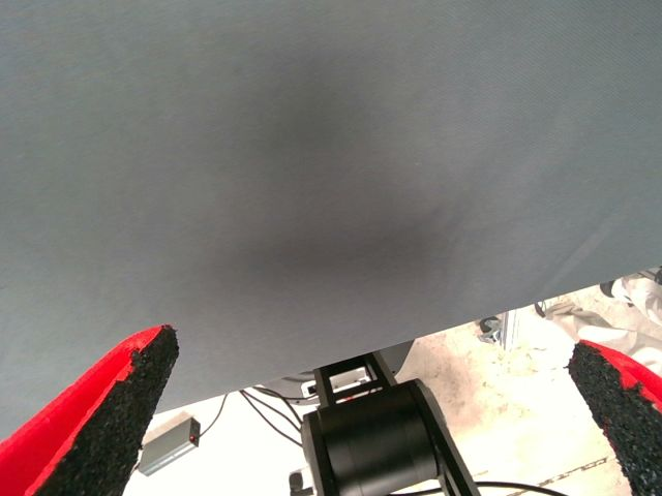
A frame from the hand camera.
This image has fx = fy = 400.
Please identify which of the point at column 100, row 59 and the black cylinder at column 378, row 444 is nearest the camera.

The point at column 100, row 59

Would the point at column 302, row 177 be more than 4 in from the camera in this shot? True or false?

True

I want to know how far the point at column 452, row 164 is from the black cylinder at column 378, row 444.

387 mm

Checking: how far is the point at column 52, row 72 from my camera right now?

138 mm

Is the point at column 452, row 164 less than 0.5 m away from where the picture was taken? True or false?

True

